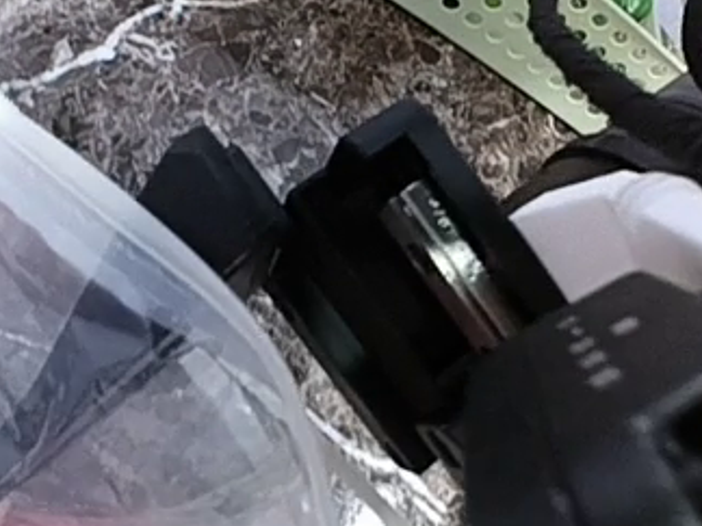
From the camera, how far is the spot at pixel x=204, y=24?
Answer: About 304 millimetres.
How far away does the spot at pixel x=323, y=9 sit from the point where this was shot?
Answer: About 347 millimetres.
Let me know the depth of the spot at pixel x=460, y=226.
Answer: About 107 millimetres.
Of the two, the spot at pixel x=187, y=195 and the spot at pixel x=508, y=185, which one is farther back?
Answer: The spot at pixel x=508, y=185.
If I'm looking through this camera, how far away is the spot at pixel x=375, y=208?
Answer: About 115 millimetres.
Please determine how far apart the spot at pixel x=323, y=9 and the spot at pixel x=375, y=208 are.
Answer: About 259 millimetres.
Depth of the spot at pixel x=100, y=16 from the viewer?
Answer: About 278 millimetres.
